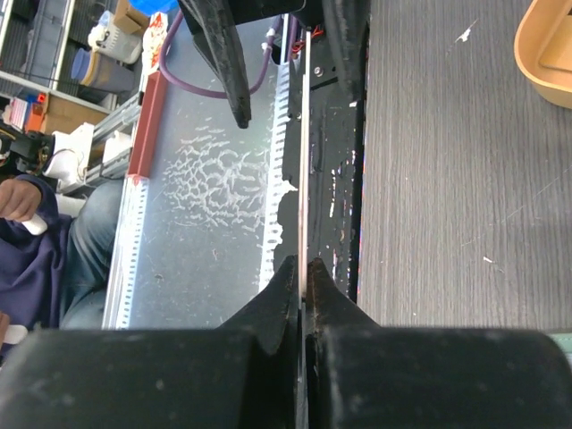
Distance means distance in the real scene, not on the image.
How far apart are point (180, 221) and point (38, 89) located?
11.158ft

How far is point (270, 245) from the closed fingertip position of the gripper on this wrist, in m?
0.295

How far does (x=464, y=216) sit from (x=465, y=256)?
0.100 ft

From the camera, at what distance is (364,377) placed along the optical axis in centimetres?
3.1

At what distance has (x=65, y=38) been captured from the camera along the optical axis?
347.3cm

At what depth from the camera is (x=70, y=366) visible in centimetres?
3.3

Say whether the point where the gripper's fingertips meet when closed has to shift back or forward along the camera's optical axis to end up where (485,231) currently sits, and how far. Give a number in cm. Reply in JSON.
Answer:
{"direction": "forward", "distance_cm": 12.7}

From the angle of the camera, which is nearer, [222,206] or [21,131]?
[222,206]

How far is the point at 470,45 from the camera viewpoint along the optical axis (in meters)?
0.312

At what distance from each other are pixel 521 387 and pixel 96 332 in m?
0.036

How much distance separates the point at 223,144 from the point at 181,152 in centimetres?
12.0

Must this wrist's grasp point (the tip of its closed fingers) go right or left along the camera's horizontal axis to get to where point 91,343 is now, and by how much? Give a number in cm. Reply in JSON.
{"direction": "left", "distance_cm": 2.3}

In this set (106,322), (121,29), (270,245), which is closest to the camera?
(270,245)

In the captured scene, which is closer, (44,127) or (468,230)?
(468,230)

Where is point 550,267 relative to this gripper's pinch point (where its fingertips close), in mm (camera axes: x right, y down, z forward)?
(167, 15, 92)

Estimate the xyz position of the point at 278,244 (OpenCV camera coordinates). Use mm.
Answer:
(-8, 33, 432)

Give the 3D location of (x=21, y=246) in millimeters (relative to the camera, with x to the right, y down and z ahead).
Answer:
(-706, 85, 1068)

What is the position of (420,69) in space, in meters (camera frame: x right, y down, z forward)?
(0.122, -0.132, 0.344)

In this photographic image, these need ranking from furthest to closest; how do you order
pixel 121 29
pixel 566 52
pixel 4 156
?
1. pixel 121 29
2. pixel 4 156
3. pixel 566 52

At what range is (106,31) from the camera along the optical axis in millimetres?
3174

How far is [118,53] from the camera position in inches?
129.95

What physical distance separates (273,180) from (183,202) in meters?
0.208

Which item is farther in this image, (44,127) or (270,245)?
(44,127)

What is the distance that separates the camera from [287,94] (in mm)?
473

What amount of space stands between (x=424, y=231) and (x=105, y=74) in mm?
3609

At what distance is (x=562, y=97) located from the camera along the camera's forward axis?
0.231m

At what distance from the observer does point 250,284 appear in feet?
1.489
